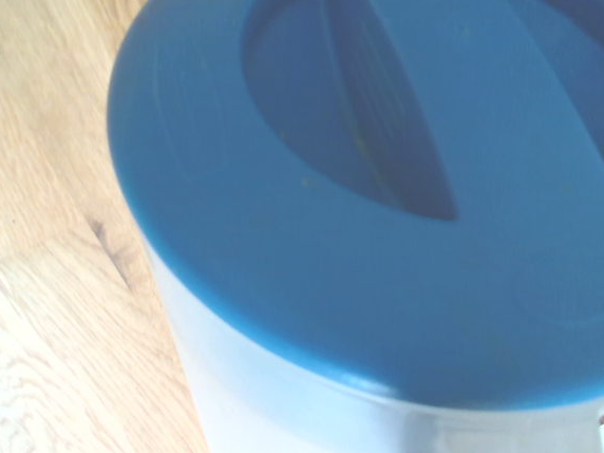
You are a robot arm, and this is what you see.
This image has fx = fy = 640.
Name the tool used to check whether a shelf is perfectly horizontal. A spirit level
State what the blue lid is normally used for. It is used to cover and close the container beneath it.
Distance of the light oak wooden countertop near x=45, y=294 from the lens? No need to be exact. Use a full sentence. From where the picture was taken, the light oak wooden countertop near x=45, y=294 is about 37 cm away.
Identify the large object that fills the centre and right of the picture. It is a pale, translucent-looking container with a blue lid.
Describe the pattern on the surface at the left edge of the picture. Wood grain with a dark knot
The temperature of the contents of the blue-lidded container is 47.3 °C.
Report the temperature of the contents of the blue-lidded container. The contents of the container are at 47.3 °C.
